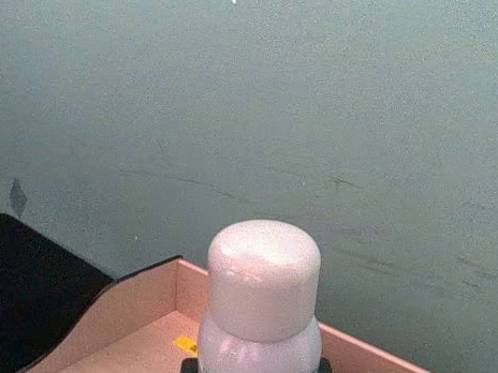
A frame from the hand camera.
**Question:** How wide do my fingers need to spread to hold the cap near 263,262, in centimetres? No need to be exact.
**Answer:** The cap near 263,262 measures 3 cm across.

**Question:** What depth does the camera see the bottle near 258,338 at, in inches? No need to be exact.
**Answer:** The bottle near 258,338 has a depth from the camera of 5 in.

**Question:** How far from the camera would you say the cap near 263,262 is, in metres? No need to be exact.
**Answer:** From the viewpoint of this photo, the cap near 263,262 is 0.11 m away.

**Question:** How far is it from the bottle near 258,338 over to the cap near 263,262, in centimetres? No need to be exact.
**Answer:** The distance separating the bottle near 258,338 and the cap near 263,262 is roughly 2 cm.

